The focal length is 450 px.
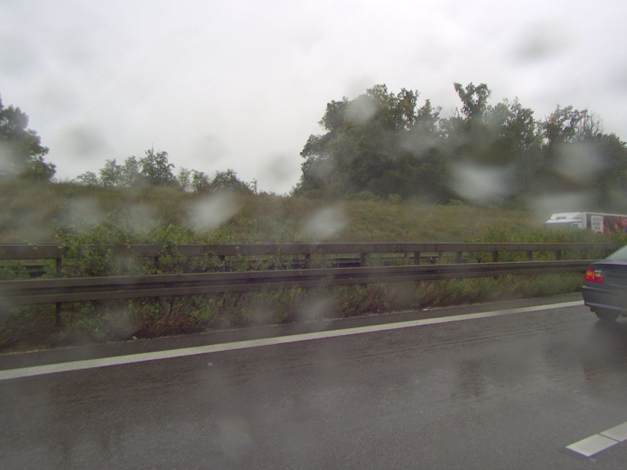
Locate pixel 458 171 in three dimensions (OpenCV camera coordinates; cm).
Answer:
(2224, -946, 6956)

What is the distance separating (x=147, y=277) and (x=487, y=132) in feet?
261

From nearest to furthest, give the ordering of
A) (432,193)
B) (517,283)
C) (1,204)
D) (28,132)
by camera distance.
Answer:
1. (517,283)
2. (1,204)
3. (28,132)
4. (432,193)

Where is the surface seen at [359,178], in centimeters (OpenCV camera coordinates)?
(683, -810, 6745)

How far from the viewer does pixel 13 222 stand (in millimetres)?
26937

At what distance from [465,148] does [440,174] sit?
798cm

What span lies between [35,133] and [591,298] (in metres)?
57.9

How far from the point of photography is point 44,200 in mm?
30464

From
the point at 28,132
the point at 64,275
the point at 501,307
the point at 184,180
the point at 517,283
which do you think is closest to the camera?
the point at 64,275

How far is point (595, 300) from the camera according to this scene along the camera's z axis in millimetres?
7085

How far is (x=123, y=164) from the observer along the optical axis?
37735 millimetres

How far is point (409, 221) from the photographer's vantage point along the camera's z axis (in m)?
46.3

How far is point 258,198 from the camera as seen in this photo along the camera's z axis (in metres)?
40.9

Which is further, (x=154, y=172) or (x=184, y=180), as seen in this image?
(x=154, y=172)

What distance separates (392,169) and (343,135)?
1232cm

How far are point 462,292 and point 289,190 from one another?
38.2m

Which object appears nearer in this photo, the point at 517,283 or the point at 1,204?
the point at 517,283

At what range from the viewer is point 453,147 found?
7965cm

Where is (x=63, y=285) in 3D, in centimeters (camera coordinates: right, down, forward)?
(-324, 63, 572)

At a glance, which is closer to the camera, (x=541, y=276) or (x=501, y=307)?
(x=501, y=307)

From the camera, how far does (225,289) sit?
6948mm

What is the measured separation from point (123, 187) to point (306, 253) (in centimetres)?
3174

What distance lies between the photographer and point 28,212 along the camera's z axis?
2845 cm
